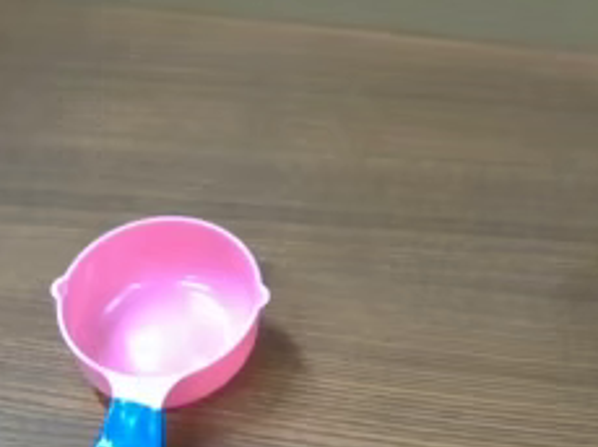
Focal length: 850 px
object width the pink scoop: 0.071 m
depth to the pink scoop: 0.328 m
